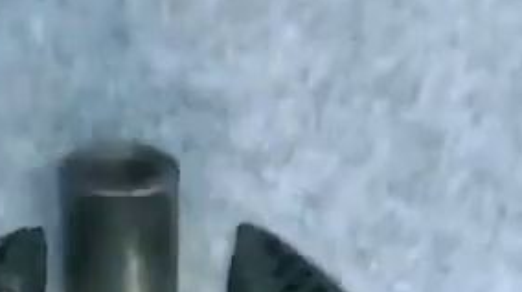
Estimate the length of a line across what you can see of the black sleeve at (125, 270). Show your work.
Real size ≈ 1.6 cm
Edge pixels: (63, 270), (177, 270)
Apparent size = 177 − 63 = 114 px
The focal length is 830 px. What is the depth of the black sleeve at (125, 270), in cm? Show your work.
Depth = focal length × real size ÷ apparent size = 830 × 1.6 ÷ 114 = 11.6 cm
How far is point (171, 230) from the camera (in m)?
0.115
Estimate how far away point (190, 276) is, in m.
0.141
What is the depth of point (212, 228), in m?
0.138
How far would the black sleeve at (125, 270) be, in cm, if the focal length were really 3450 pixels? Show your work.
Depth = focal length × real size ÷ apparent size = 3450 × 1.6 ÷ 114 = 48.4 cm
